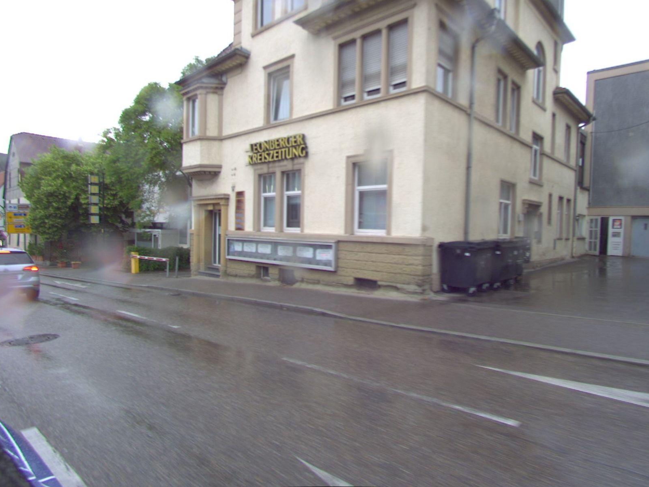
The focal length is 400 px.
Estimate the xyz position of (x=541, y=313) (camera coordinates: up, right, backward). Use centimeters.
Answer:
(-127, 405, -746)

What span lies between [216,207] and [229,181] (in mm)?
1399

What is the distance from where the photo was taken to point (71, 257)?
3418 centimetres

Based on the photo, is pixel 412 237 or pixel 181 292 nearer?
pixel 412 237

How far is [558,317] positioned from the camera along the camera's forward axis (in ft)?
23.3

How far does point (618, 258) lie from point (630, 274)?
0.95m

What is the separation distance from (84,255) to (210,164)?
25310mm

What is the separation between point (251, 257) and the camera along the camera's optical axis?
1411 centimetres

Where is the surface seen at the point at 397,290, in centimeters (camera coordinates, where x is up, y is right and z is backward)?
(-116, 184, -1013)

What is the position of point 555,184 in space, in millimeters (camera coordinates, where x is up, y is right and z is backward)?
(2546, 10188, -17555)

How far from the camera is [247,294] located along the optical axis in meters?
11.4

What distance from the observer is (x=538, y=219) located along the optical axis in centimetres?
1603

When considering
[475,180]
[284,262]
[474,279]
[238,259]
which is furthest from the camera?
[238,259]

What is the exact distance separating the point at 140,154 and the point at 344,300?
1606 cm

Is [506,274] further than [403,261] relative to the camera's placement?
Yes

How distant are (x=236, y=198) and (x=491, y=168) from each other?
880cm

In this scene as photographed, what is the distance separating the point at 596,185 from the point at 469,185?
15.8m

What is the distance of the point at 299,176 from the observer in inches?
514

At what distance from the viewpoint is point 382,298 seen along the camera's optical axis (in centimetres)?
974

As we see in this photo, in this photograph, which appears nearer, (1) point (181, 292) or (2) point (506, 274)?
(2) point (506, 274)

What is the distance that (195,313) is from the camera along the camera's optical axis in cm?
1663

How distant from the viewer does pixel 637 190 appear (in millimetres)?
20883

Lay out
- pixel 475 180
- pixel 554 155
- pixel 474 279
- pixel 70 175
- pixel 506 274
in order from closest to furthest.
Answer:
pixel 474 279 → pixel 506 274 → pixel 475 180 → pixel 554 155 → pixel 70 175
